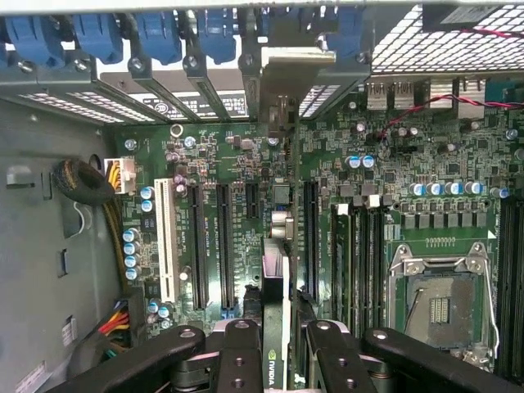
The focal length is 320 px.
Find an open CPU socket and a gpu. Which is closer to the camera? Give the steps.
Open CPU socket: at (438, 307), depth ~ 23.7 cm
Gpu: at (272, 279), depth ~ 13.0 cm
Depths: 13.0 < 23.7
Answer: gpu
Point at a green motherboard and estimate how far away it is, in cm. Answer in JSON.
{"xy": [385, 188], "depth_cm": 23.0}
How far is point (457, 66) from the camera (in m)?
0.18
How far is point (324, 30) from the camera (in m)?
0.10
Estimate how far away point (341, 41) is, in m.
0.10
